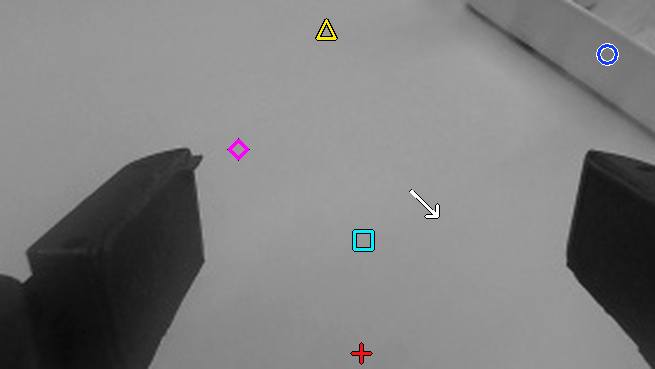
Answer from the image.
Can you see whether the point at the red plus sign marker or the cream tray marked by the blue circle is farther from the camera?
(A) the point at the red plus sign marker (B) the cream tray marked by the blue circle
(B) the cream tray marked by the blue circle
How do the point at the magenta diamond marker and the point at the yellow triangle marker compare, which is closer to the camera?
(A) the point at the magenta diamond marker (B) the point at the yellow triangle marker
(A) the point at the magenta diamond marker
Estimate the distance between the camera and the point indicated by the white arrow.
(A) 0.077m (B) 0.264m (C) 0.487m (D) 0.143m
(B) 0.264m
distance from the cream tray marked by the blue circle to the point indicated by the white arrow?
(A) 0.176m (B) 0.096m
(A) 0.176m
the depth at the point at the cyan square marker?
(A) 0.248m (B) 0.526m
(A) 0.248m
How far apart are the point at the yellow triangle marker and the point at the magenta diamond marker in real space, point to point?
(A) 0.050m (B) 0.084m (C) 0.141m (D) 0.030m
(C) 0.141m
